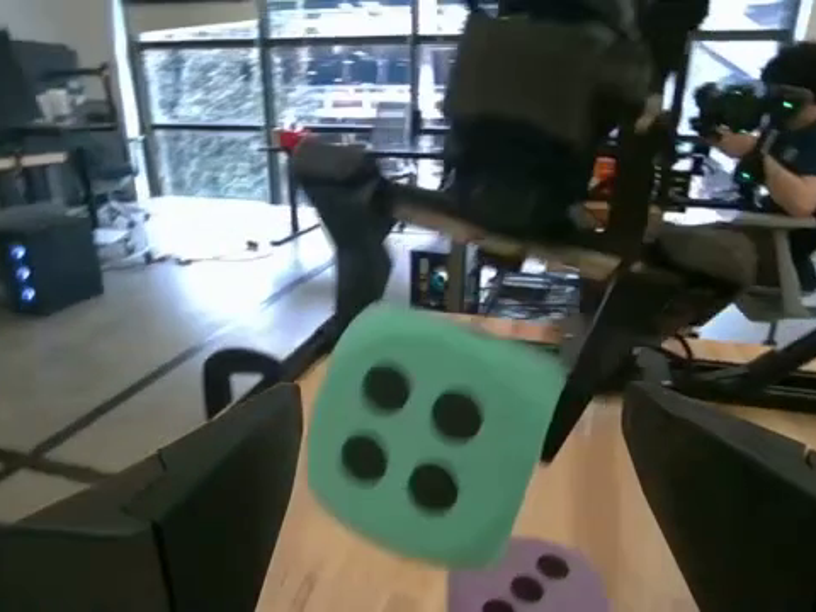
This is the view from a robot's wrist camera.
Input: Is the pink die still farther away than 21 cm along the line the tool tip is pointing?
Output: Nope
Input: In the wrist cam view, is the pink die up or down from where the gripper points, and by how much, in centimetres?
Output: Down 16.7 cm
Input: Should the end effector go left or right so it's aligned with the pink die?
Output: Right
